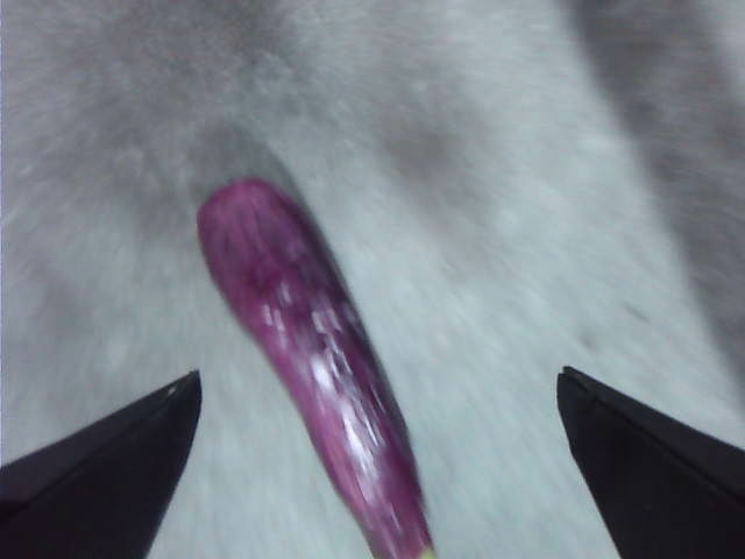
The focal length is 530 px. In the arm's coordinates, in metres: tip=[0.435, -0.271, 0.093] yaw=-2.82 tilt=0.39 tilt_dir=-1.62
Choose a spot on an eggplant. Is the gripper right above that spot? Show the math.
Eggplant: at (307, 361)
Going straight down, the gripper lands at: (360, 359)
Error right in the picture ≈ -0.018 m
Error up in the picture ≈ 0.000 m
Picture right, in the arm's axes = (cos(yaw), sin(yaw)) = (cos(-2.82), sin(-2.82)) = (-0.949, -0.316)
Picture up, in the arm's axes = (-sin(yaw), cos(yaw)) = (0.316, -0.949)
Move = error right × picture right + error up × picture up = -0.018 × (-0.949, -0.316) + 0.000 × (0.316, -0.949) = (0.017, 0.006) m
Goal = tip + move = (0.435, -0.271) + (0.017, 0.006) = (0.452, -0.265) m
Length of the move = √(0.017² + 0.006²) = 0.018 m
Lined up (within 0.02 m)? 0.018 < 0.02, so yes
